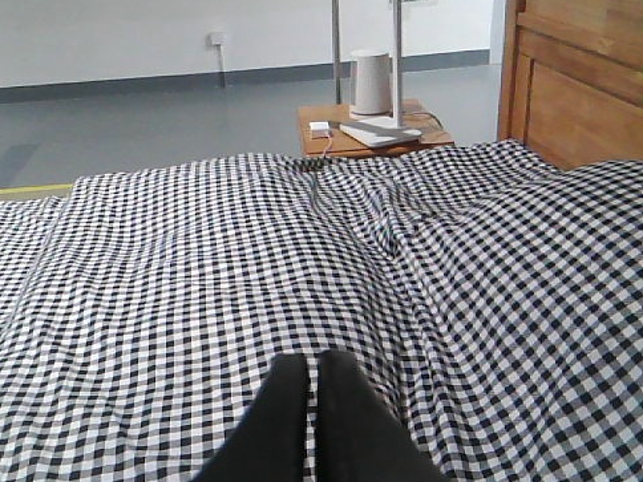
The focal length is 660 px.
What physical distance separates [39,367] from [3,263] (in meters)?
0.497

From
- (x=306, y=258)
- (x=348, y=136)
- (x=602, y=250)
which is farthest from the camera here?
(x=348, y=136)

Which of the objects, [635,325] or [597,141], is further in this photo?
[597,141]

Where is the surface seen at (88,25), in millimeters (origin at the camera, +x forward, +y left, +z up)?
(4279, 1514, 1402)

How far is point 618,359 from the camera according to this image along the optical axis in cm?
66.0

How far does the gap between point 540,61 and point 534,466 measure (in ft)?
3.250

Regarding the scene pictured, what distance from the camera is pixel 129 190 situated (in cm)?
131.4

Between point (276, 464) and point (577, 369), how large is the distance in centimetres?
67.3

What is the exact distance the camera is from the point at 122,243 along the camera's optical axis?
1.123 meters

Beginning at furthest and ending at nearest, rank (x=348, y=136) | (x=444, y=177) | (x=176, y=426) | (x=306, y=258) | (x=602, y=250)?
(x=348, y=136)
(x=444, y=177)
(x=306, y=258)
(x=602, y=250)
(x=176, y=426)

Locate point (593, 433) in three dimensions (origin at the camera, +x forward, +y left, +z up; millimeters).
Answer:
(634, -257, -183)

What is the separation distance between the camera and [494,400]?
0.734 m

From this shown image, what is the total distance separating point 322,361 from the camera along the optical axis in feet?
0.360

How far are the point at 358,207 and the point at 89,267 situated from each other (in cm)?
49.9

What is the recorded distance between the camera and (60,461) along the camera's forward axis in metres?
0.627

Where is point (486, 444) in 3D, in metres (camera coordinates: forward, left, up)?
(0.692, -0.172, -0.212)

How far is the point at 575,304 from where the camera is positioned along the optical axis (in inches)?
28.98

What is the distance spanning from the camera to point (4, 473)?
2.036 ft

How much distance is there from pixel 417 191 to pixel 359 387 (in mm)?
1225

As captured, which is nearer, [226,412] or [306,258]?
[226,412]

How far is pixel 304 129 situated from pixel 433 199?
2.375 ft

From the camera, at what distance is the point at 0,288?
3.649 ft

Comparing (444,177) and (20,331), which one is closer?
(20,331)
